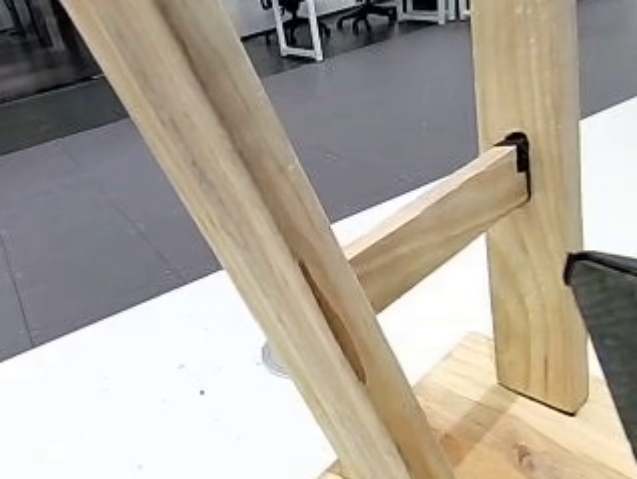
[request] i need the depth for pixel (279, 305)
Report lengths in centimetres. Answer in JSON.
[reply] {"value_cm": 18.9}
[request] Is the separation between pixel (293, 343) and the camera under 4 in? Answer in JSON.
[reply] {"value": false}
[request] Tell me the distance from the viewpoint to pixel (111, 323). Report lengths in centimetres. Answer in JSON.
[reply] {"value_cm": 49.3}
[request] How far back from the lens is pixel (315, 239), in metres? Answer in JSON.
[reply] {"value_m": 0.176}
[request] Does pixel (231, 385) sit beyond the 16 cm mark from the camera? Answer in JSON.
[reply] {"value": true}
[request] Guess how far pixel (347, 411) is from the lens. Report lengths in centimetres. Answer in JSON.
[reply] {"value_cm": 20.6}
